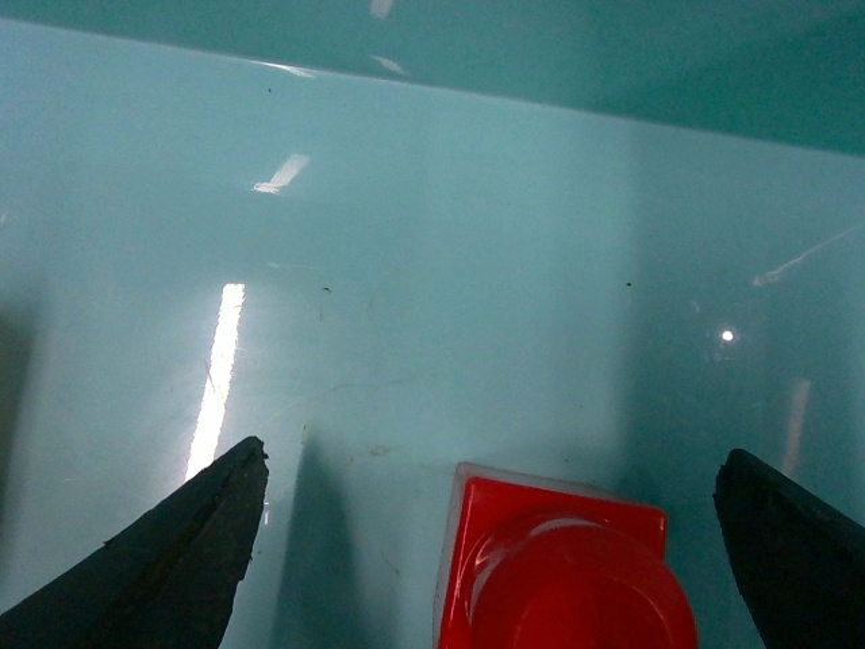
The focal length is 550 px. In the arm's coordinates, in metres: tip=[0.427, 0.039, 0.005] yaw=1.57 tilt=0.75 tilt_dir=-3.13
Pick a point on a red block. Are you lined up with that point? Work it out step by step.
Red block: pixel (560, 569)
Spot straight below the gripper: (491, 459)
Offset right in the image ≈ 0.006 m
Offset up in the image ≈ -0.014 m
Image right, in the arm's axes = (cos(yaw), sin(yaw)) = (cos(1.57), sin(1.57)) = (0.001, 1.000)
Image up, in the arm's axes = (-sin(yaw), cos(yaw)) = (-1.000, 0.001)
Move = offset right × image right + offset up × image up = 0.006 × (0.001, 1.000) + (-0.014) × (-1.000, 0.001) = (0.014, 0.006) m
Goal = tip + move = (0.427, 0.039) + (0.014, 0.006) = (0.441, 0.045) m
Distance to move = √(0.014² + 0.006²) = 0.015 m
Lined up (within 0.02 m)? 0.015 < 0.02, so yes
